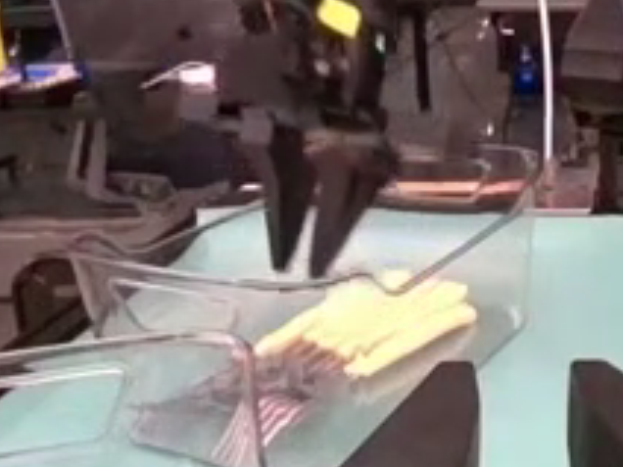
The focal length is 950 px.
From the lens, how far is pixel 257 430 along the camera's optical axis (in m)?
0.471

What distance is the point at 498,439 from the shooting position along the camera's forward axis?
45.8cm

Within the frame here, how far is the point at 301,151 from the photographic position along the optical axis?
0.546 m

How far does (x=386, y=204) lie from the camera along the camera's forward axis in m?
0.801

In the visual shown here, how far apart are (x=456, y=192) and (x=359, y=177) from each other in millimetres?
275

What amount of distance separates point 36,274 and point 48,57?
2158 millimetres

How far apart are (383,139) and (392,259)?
0.608 feet

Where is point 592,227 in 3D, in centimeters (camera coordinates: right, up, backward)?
(22.1, 0.4, -72.8)

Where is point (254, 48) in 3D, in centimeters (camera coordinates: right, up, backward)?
(-2.7, 9.4, -49.3)

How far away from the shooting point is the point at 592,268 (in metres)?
0.652

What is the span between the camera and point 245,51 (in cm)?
49.7

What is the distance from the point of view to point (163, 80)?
2.281 meters

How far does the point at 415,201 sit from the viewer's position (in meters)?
0.795

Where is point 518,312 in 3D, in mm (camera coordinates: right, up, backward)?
(132, -50, -591)

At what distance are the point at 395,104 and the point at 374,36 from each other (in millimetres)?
41

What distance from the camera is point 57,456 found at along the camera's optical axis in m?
0.496

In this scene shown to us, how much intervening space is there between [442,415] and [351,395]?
43.7 cm

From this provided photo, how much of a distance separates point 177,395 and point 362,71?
20.4 centimetres
